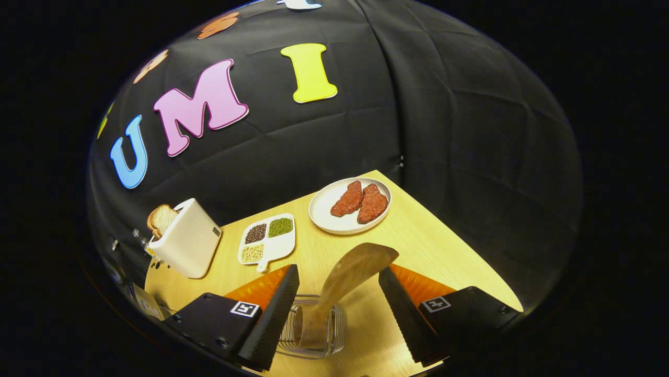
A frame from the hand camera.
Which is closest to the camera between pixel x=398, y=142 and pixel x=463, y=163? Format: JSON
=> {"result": "pixel x=463, y=163"}
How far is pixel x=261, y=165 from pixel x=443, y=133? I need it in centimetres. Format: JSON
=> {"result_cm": 70.1}
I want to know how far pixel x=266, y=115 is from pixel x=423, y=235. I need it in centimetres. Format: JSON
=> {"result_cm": 57.2}
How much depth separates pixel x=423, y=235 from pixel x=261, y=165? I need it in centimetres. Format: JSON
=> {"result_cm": 26.7}
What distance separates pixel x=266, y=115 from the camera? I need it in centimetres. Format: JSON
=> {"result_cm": 46.7}
